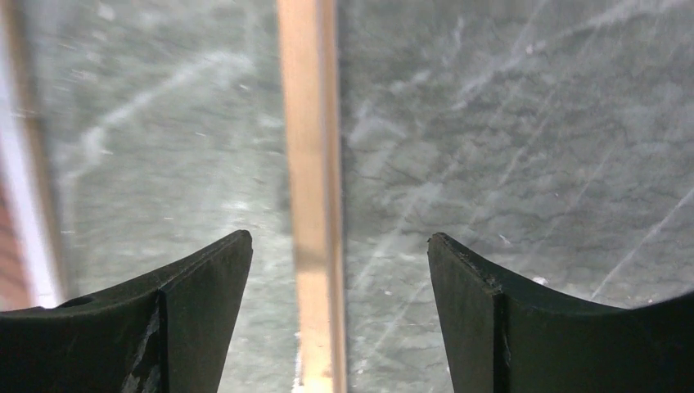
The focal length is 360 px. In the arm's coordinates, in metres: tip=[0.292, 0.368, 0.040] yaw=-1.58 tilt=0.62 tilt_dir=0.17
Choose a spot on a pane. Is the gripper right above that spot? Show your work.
Pane: pixel (159, 89)
Spot straight below the gripper: (349, 219)
Offset right in the picture ≈ -0.088 m
Offset up in the picture ≈ 0.061 m
Picture right, in the arm's axes = (cos(yaw), sin(yaw)) = (cos(-1.58), sin(-1.58)) = (-0.009, -1.000)
Picture up, in the arm's axes = (-sin(yaw), cos(yaw)) = (1.000, -0.009)
Move = offset right * picture right + offset up * picture up = -0.088 * (-0.009, -1.000) + 0.061 * (1.000, -0.009) = (0.062, 0.087) m
New position = tip + move = (0.292, 0.368) + (0.062, 0.087) = (0.354, 0.455) m
Distance to move = sqrt(0.062^2 + 0.087^2) = 0.107 m
Lined up (within 0.02 m)? 0.107 >= 0.02, so no
